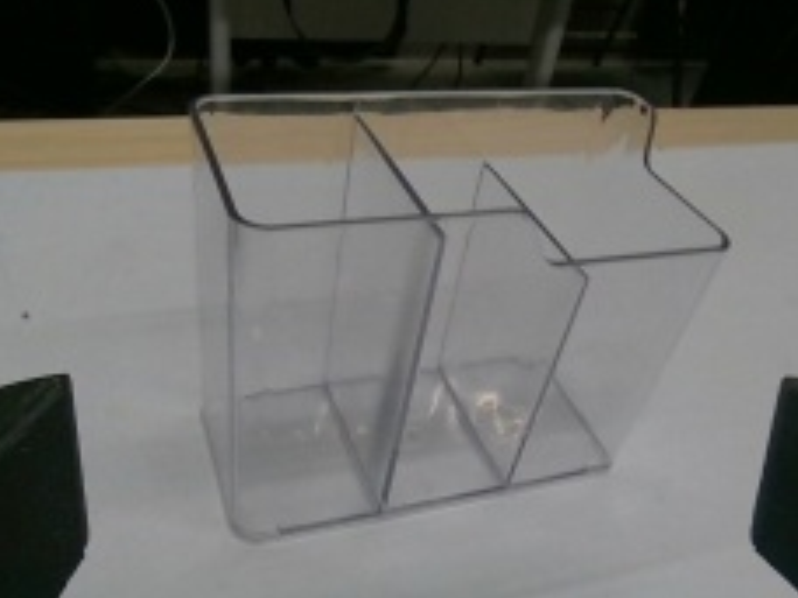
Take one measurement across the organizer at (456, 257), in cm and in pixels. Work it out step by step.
Physical span ~ 11.6 cm
Opposite edges: (455, 95), (472, 494)
Apparent span = sqrt((472 - 455)**2 + (494 - 95)**2) = 399 px
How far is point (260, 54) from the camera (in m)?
1.92
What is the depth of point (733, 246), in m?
0.37
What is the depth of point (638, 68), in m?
2.20
